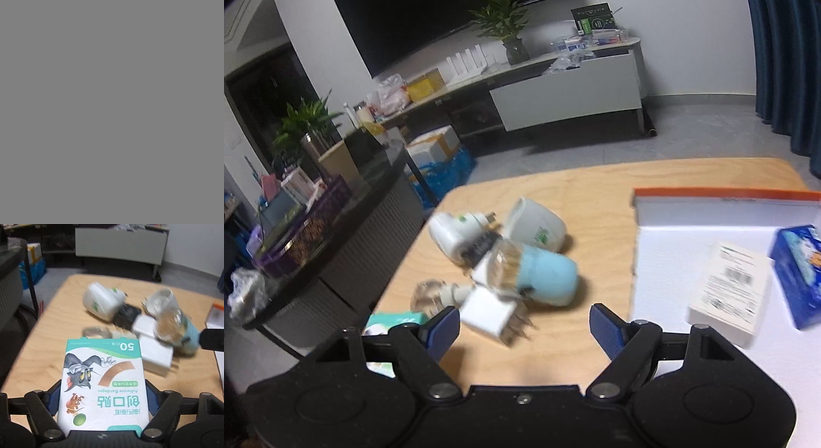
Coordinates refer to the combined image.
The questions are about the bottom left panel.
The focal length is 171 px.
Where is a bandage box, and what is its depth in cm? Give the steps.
Location: (103, 382)
Opposite edges: (61, 386), (145, 386)
Apparent size = 145 - 61 = 84 px
Actual size ≈ 6.8 cm
Depth = focal length × actual size / apparent size = 171 × 6.8 / 84 = 13.8 cm
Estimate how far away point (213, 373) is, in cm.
22.6
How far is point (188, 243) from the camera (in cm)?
125.5
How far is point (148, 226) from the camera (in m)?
0.930
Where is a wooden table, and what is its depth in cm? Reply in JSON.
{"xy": [59, 330], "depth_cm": 27.2}
